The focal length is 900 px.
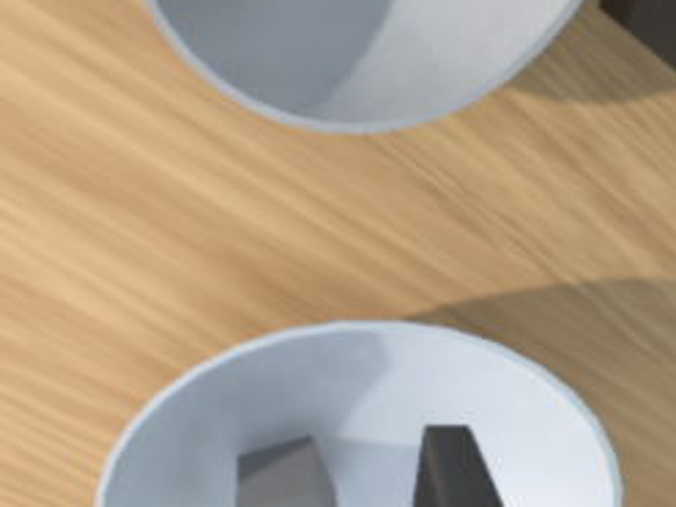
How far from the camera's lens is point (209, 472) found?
34.8cm

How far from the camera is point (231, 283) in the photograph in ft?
1.03

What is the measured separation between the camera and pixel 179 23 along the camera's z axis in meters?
0.24

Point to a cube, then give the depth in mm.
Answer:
(288, 502), 320 mm

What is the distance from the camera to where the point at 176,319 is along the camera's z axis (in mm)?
320

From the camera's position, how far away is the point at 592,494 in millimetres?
329

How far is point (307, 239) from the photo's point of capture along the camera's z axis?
309 mm

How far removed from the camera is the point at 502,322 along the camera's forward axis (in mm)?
331

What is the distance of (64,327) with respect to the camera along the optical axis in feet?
1.04
